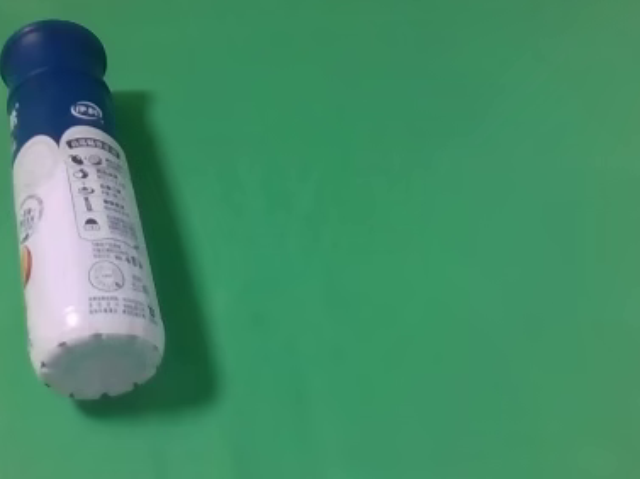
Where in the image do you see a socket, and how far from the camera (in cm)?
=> can't see any socket
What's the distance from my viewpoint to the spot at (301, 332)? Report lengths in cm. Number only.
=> 42.7
